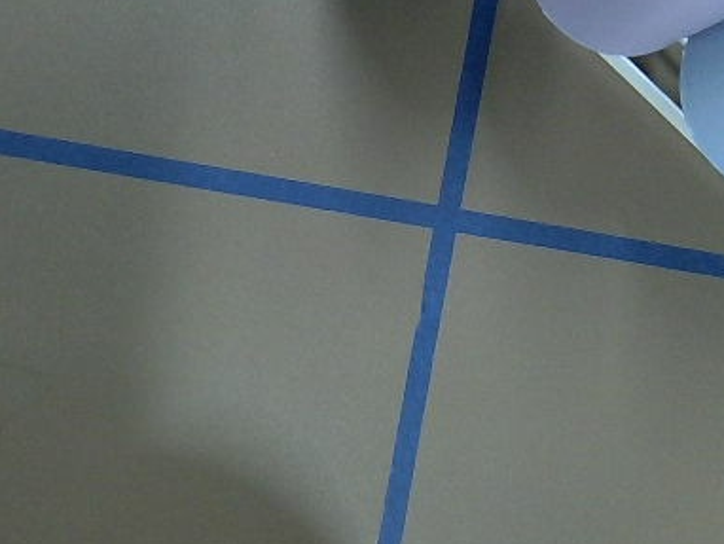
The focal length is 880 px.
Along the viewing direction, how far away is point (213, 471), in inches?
14.4 inches

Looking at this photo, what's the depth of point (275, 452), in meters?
0.369 meters

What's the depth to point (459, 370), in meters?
0.375 meters

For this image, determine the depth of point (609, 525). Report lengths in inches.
15.3 inches

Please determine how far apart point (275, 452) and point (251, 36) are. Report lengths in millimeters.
173 millimeters

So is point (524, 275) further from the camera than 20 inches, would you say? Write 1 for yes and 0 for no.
0

